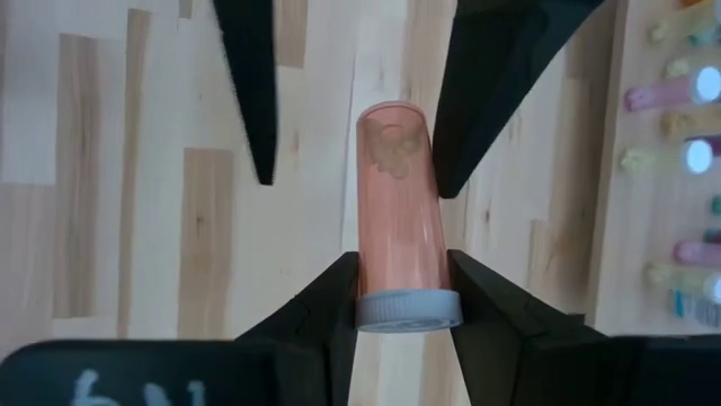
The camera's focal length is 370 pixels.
what depth is point (x=694, y=312) at
Report lengths in centimeters. Round it.
Answer: 37 cm
Find out if point (x=114, y=220) is farther than 60 cm from the camera
Answer: No
Where along the depth axis is point (x=499, y=249), counting from the camera in centimeters? Round it.
Answer: 37 cm
